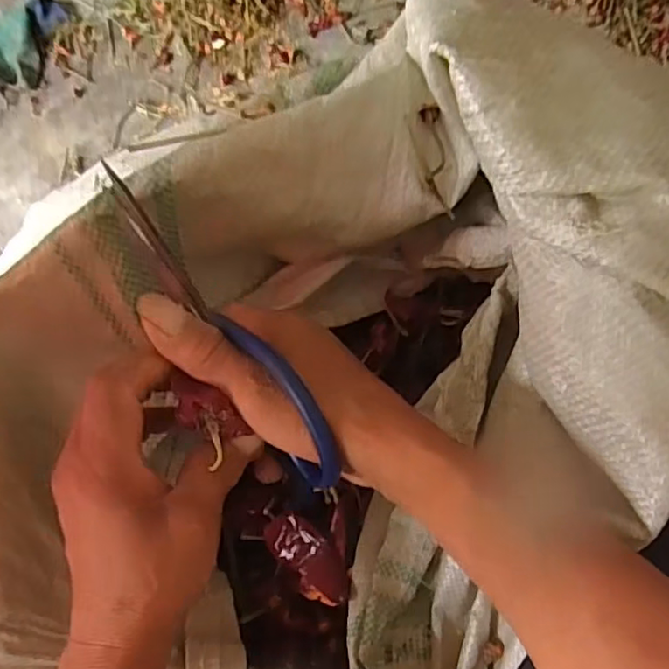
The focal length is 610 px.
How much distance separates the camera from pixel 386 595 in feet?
1.178

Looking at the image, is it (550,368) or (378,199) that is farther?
(378,199)

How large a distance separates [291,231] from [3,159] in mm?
933

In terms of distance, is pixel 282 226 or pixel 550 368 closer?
pixel 550 368

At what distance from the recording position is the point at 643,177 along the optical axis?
10.64 inches

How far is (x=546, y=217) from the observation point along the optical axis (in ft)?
0.929

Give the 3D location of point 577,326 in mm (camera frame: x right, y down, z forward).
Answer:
(116, -3, 283)

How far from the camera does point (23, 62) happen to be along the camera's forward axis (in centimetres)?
121.0

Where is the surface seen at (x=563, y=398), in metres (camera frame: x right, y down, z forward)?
(0.117, 0.032, 0.296)

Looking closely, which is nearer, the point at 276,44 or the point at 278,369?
the point at 278,369

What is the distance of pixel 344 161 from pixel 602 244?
160 millimetres

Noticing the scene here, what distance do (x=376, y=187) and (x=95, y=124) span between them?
0.911 metres

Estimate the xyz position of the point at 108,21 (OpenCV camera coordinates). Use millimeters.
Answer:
(-347, -482, 1223)

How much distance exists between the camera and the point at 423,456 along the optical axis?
0.272m

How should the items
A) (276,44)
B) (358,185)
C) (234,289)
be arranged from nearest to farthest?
(358,185) → (234,289) → (276,44)

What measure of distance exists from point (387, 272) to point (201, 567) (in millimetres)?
245

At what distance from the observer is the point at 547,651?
0.824 feet

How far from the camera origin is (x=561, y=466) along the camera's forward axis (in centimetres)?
31.0

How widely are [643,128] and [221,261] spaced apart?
275 millimetres

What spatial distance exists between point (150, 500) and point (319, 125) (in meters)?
0.217

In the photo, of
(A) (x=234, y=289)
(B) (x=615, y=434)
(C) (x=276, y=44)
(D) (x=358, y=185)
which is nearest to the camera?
(B) (x=615, y=434)

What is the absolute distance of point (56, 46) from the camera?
1.217 m

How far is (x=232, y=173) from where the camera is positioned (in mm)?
375
